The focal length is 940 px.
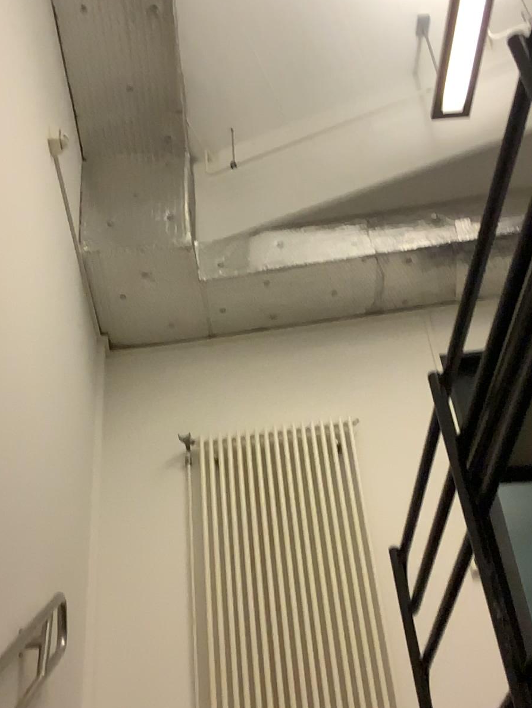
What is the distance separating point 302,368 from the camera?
192 inches

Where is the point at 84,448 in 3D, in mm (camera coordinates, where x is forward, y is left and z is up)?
(4699, 911, -475)

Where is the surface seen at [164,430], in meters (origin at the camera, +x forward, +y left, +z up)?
(4.75, 0.51, -0.39)

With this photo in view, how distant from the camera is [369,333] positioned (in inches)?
196

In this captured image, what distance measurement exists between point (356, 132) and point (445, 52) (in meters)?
0.87

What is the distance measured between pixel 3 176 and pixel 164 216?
165 centimetres

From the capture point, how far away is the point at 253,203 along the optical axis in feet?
16.2

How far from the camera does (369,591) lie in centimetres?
403

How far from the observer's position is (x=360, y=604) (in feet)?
13.1

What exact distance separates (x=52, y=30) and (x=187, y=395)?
1878 mm

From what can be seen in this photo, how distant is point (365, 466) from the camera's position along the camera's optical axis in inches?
175

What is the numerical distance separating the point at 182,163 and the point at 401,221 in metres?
1.16

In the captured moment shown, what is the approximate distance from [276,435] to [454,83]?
1827 millimetres

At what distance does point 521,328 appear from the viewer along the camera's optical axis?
188 centimetres

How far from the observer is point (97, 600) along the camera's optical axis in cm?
427

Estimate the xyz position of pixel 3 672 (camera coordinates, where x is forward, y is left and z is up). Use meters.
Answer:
(2.57, 0.72, -0.87)

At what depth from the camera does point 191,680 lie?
3955 mm
